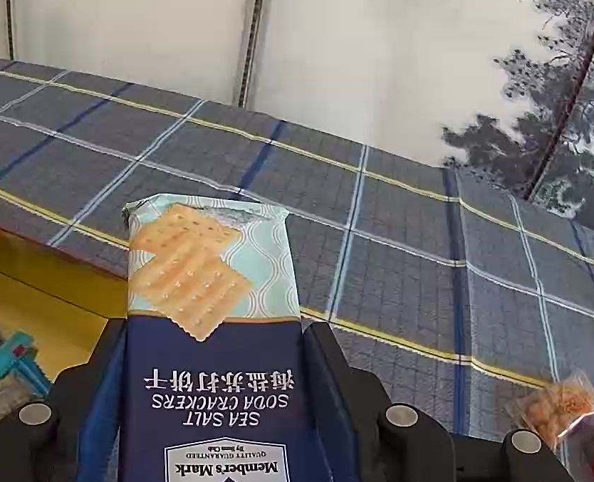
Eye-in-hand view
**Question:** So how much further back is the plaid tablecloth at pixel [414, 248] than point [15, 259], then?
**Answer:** 154 millimetres

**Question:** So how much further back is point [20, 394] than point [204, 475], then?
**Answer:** 93 millimetres

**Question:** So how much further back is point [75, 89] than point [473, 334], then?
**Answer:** 161 millimetres

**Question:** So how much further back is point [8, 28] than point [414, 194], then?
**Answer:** 187 millimetres

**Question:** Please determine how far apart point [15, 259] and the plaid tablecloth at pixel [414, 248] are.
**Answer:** 326 millimetres

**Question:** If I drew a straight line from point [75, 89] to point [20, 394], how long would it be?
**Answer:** 436 millimetres

